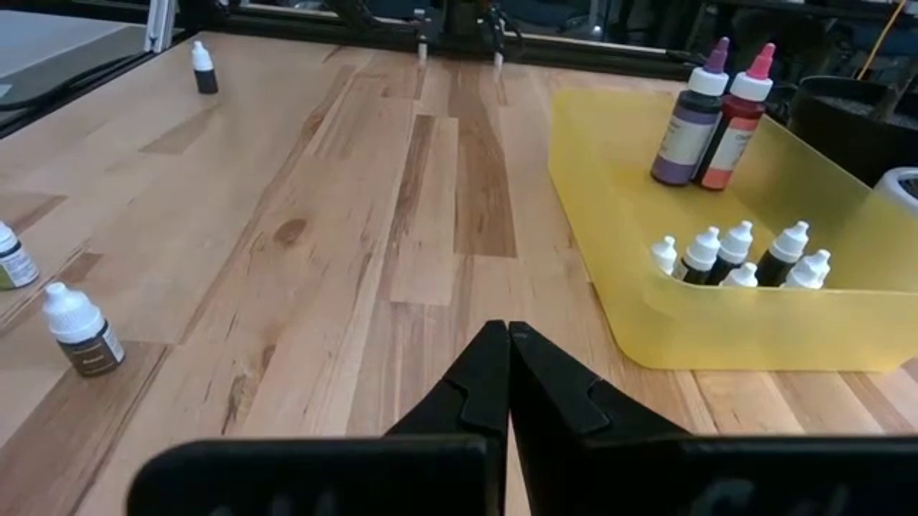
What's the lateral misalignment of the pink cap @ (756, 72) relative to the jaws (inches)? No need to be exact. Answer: right by 9 inches
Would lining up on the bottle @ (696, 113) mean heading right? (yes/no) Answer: yes
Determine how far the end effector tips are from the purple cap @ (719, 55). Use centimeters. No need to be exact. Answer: roughly 36 centimeters
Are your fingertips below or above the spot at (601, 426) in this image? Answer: above
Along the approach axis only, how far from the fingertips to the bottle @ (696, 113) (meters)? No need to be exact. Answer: roughly 0.30 meters
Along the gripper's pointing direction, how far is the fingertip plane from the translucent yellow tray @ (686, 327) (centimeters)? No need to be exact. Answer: roughly 11 centimeters
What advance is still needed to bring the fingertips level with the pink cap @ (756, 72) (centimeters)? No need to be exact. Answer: roughly 30 centimeters
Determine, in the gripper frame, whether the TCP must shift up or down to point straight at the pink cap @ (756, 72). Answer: up
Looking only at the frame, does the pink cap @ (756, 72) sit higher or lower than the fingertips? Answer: higher
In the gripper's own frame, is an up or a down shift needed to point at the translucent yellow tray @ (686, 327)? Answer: down
